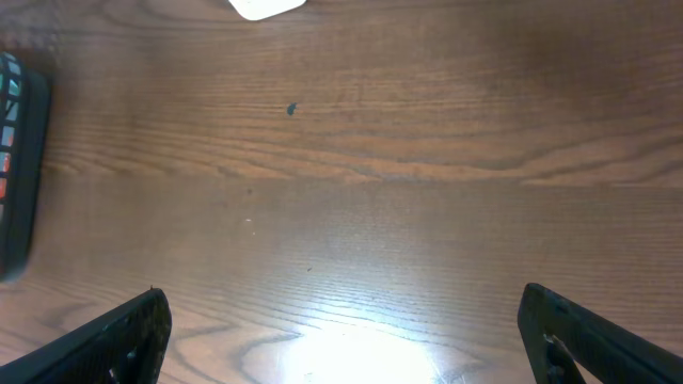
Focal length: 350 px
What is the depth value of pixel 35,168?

Estimated at 20.4 in.

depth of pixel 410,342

14.2 in.

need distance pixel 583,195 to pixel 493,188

~3.1 in

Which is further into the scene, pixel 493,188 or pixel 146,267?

Looks like pixel 146,267.

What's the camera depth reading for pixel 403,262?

I'd estimate 14.5 in.

